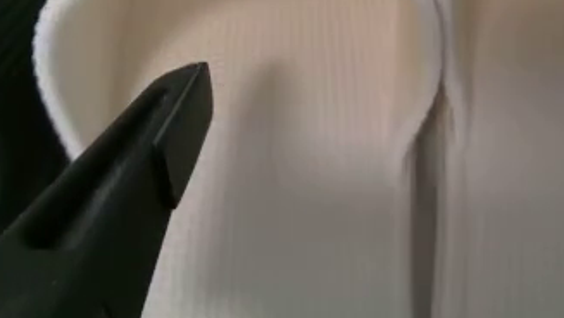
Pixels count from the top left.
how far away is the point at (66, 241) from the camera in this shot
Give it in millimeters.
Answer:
86 millimeters.
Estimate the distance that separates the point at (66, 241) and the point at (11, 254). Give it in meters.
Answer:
0.007 meters.
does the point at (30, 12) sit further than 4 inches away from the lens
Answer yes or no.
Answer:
Yes.
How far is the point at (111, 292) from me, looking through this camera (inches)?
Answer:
3.5 inches.
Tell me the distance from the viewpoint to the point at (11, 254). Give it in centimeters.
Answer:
8.1 centimeters.
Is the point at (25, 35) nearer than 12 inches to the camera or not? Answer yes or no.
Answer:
Yes.
